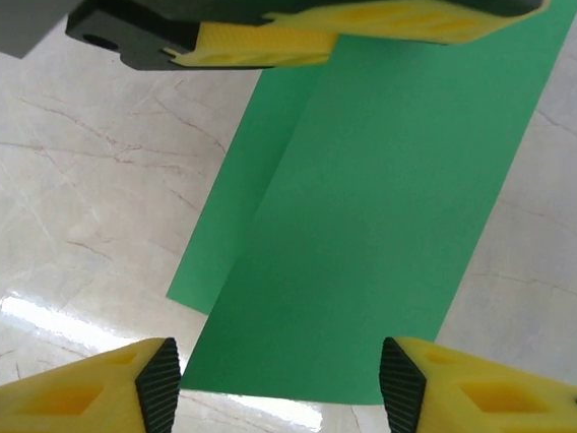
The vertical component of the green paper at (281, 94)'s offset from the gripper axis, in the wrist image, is 45 millimetres up.
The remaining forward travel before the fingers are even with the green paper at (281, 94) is 81 millimetres.
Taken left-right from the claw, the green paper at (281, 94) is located 1 millimetre right.
